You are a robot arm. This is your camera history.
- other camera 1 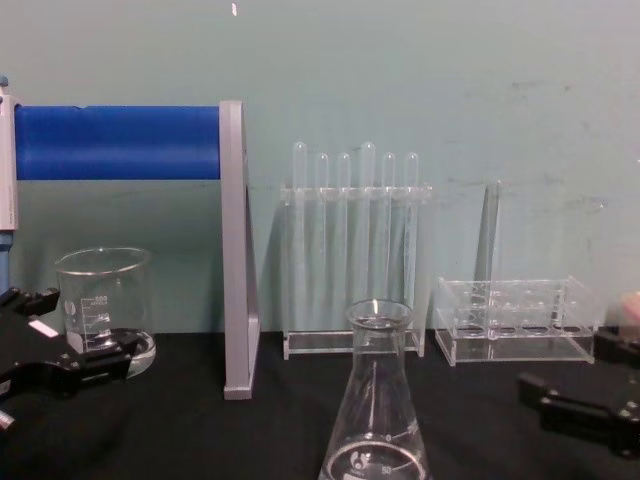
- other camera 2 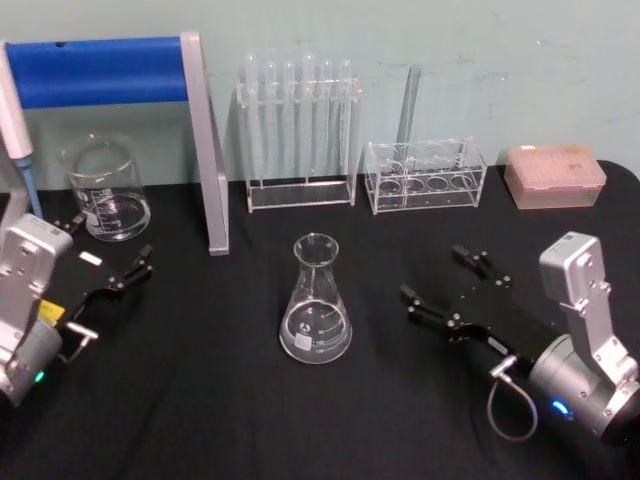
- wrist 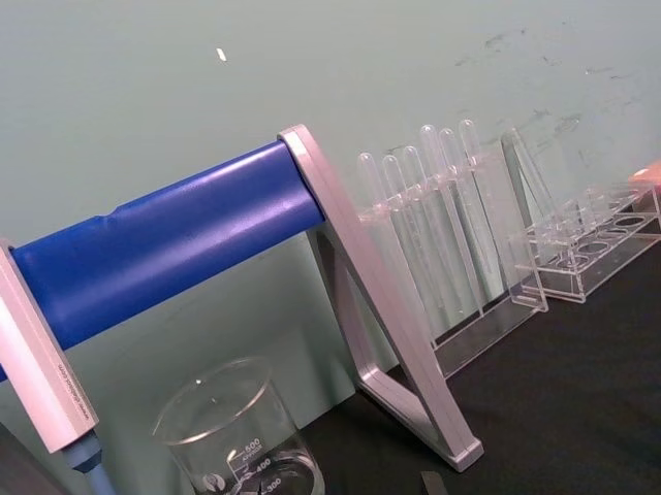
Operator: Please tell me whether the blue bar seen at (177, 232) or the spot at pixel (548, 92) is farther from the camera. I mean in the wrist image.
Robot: spot at pixel (548, 92)
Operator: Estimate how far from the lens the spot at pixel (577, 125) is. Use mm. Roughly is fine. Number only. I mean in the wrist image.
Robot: 627
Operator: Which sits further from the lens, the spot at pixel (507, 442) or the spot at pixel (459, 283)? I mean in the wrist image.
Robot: spot at pixel (459, 283)
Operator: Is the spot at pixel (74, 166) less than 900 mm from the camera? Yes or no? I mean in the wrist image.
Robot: Yes
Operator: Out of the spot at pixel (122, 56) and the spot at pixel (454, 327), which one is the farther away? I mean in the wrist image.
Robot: spot at pixel (454, 327)
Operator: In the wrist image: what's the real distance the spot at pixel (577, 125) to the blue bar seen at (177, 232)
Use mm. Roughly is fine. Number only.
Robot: 627
